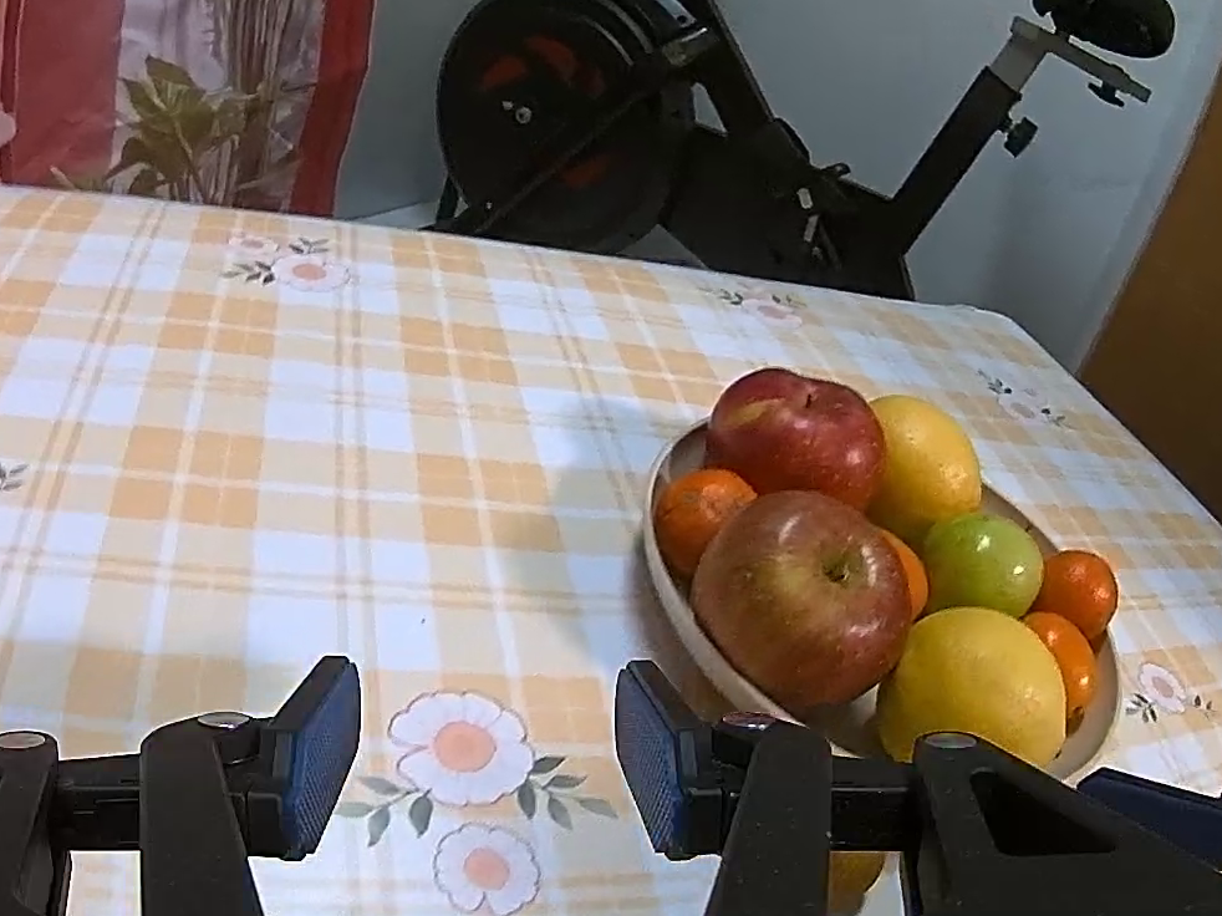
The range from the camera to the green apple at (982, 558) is 29.0 cm.
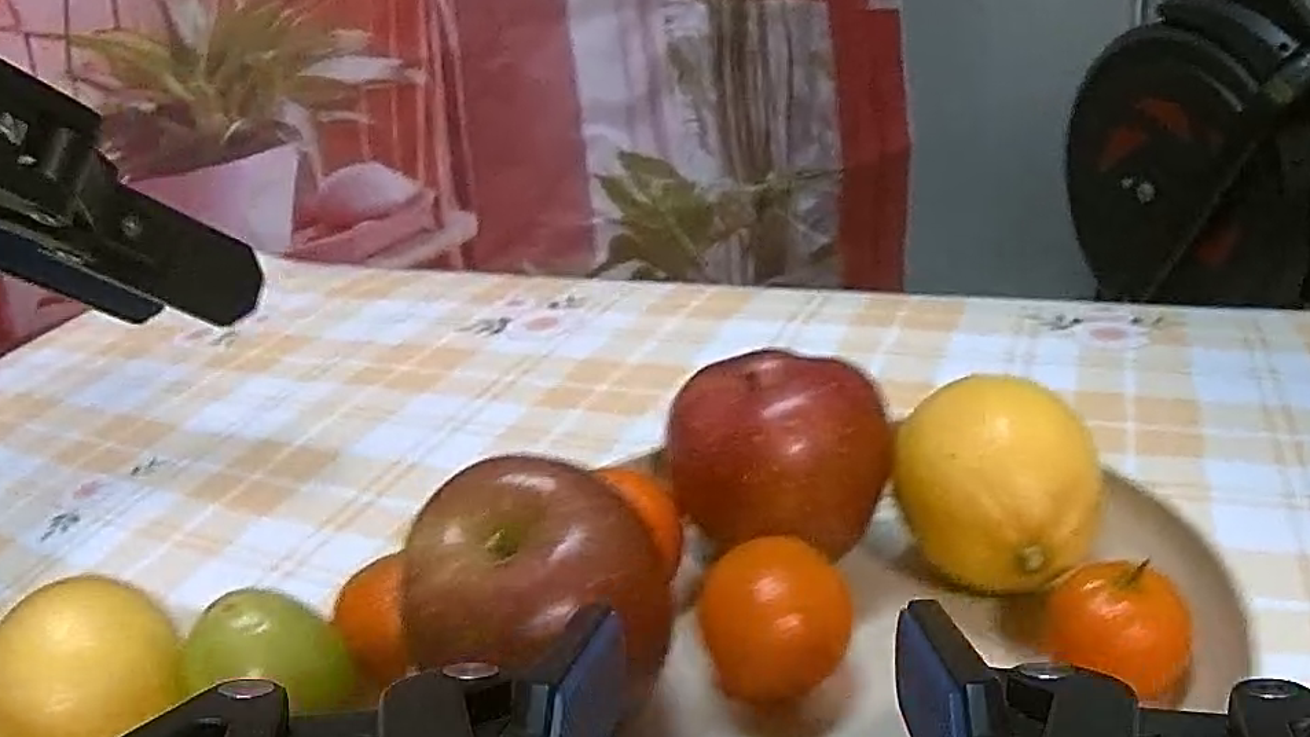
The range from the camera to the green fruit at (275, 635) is 21.1 cm.
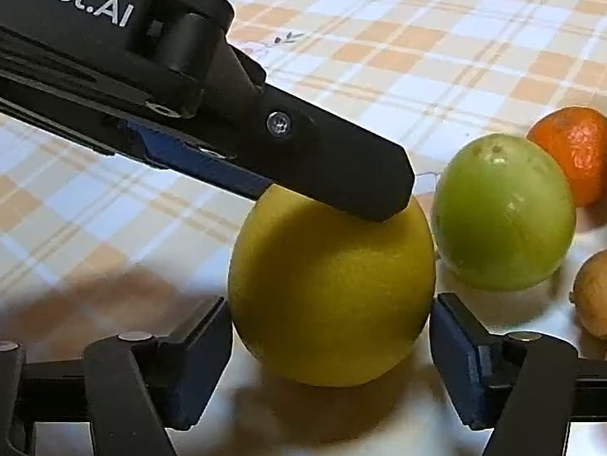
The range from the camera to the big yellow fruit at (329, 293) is 12.5 cm.
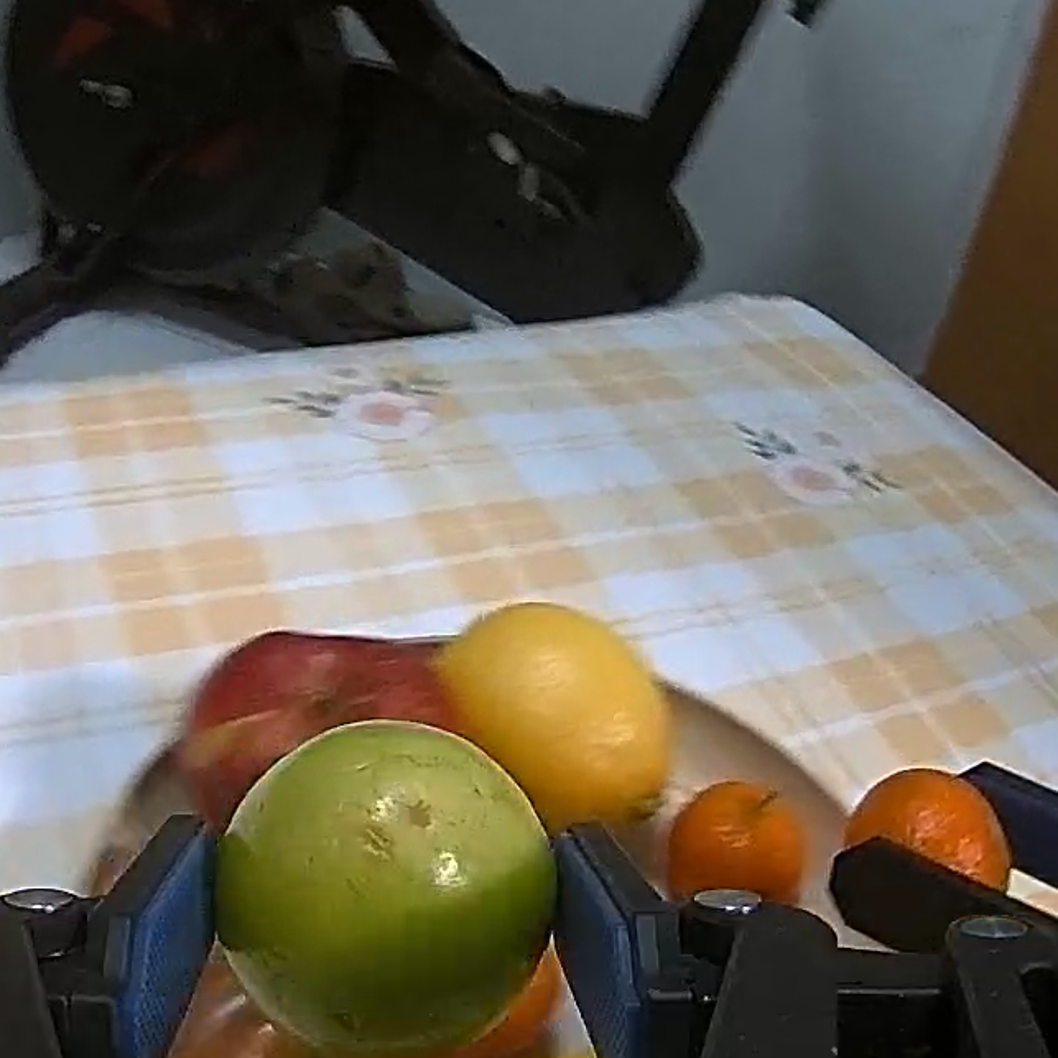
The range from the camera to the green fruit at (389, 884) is 13.1 cm.
